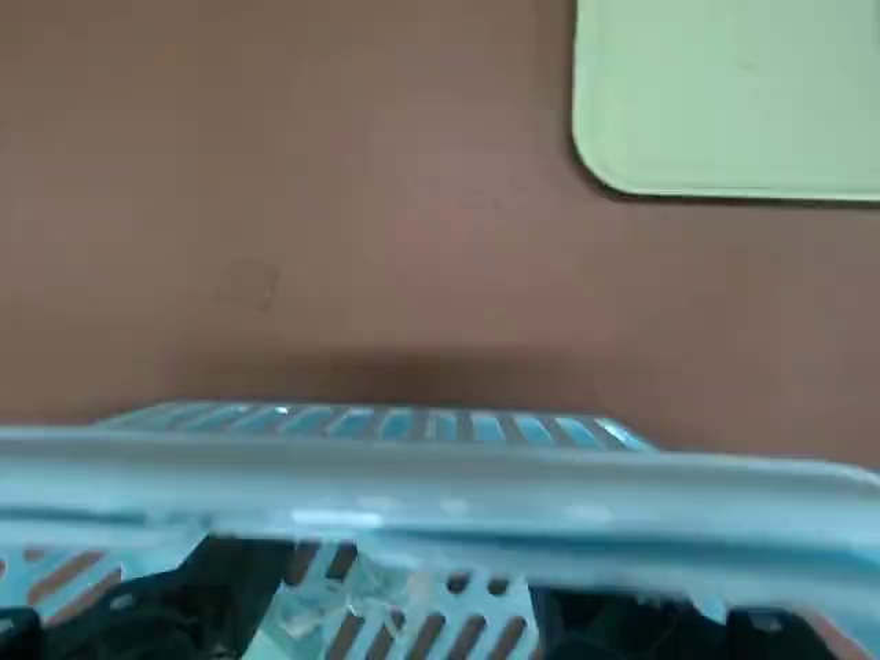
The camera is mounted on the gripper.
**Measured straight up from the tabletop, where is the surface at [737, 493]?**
6.9 inches.

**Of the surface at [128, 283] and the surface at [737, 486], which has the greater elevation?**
The surface at [737, 486].

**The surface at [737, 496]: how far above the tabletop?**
6.9 inches.

